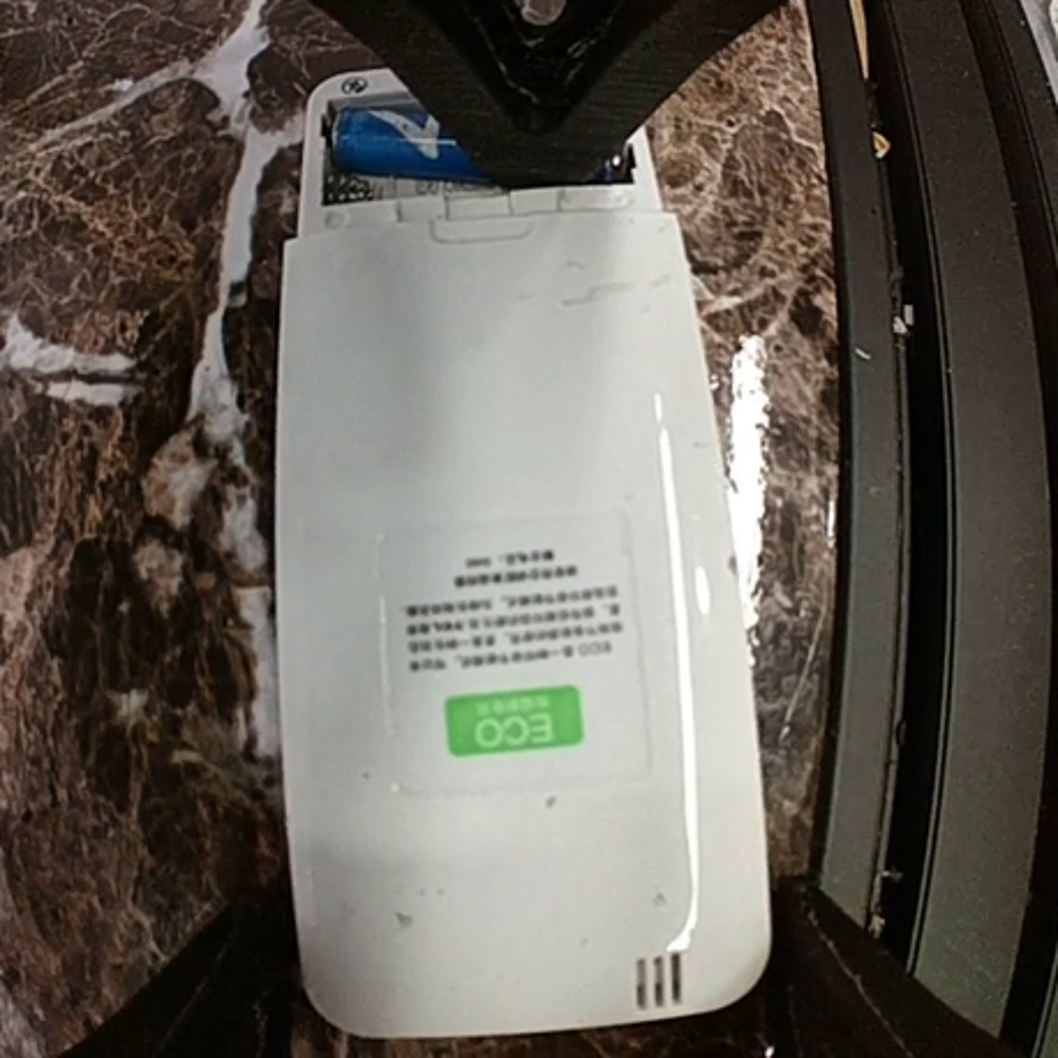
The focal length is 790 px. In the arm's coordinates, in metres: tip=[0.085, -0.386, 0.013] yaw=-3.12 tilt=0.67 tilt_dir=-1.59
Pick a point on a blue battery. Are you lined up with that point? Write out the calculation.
Blue battery: pixel (377, 139)
Spot straight below the gripper: (528, 926)
Offset right in the image ≈ -0.021 m
Offset up in the image ≈ 0.108 m
Image right, in the arm's axes = (cos(yaw), sin(yaw)) = (cos(-3.12), sin(-3.12)) = (-1.000, -0.022)
Image up, in the arm's axes = (-sin(yaw), cos(yaw)) = (0.022, -1.000)
Move = offset right × image right + offset up × image up = -0.021 × (-1.000, -0.022) + 0.108 × (0.022, -1.000) = (0.023, -0.108) m
Goal = tip + move = (0.085, -0.386) + (0.023, -0.108) = (0.108, -0.494) m
Distance to move = √(0.023² + (-0.108)²) = 0.110 m
Lined up (within 0.02 m)? 0.110 ≥ 0.02, so no
